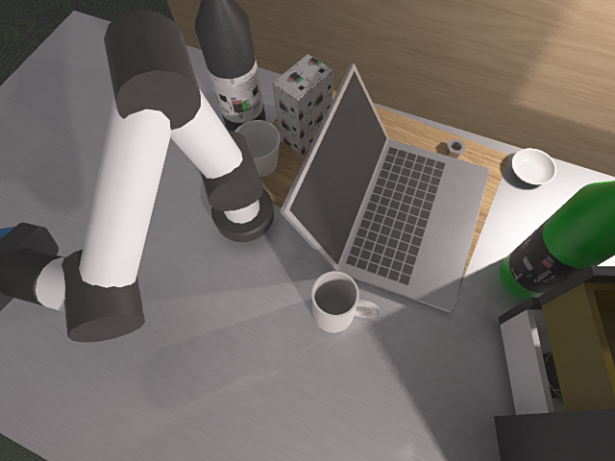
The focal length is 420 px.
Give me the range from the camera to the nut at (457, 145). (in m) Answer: 0.828 meters
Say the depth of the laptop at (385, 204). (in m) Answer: 0.771 meters
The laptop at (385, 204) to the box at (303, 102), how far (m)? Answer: 0.236 meters
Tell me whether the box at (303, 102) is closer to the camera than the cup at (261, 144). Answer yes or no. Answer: Yes
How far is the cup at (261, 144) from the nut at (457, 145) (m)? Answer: 0.390 meters
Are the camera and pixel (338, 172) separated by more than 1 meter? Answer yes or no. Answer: No
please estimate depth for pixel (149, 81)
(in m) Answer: 0.402 meters
